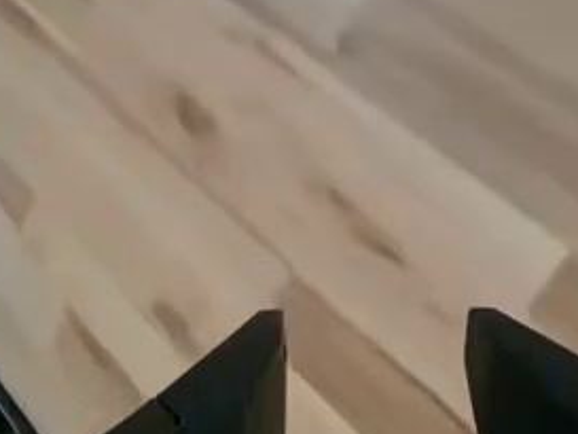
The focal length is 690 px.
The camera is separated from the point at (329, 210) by 0.332 m.
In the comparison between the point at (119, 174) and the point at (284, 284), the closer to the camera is the point at (284, 284).
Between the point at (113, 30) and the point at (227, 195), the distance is 0.132 m.
